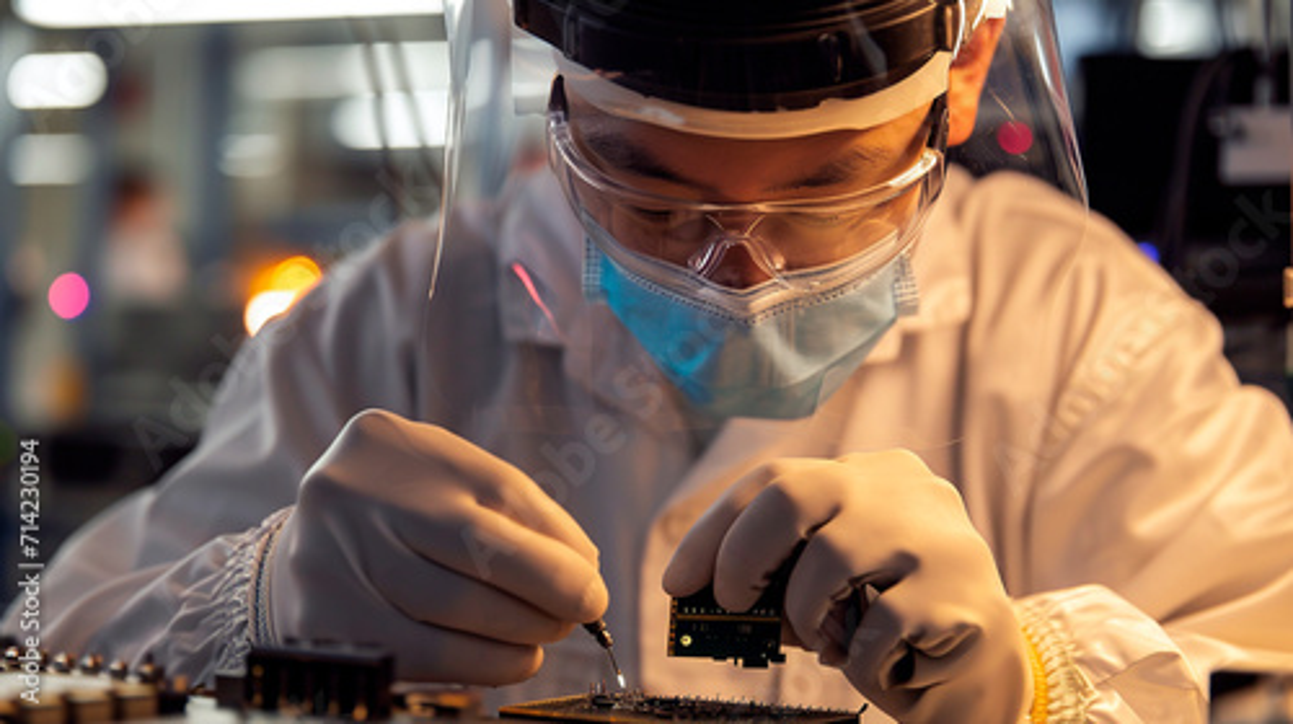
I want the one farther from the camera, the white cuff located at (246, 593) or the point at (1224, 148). The point at (1224, 148) is the more distant one.
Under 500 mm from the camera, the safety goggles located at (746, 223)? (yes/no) no
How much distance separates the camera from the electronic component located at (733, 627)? Roughly 818 mm.
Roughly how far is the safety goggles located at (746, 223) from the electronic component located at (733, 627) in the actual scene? My estimate is 160 mm.
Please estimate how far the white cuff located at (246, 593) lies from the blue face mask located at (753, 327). Estimated: 246 mm.
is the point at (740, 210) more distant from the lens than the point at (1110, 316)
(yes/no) no
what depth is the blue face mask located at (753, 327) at Looks like 868 mm.
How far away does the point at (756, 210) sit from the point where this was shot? Its depth is about 836 mm.
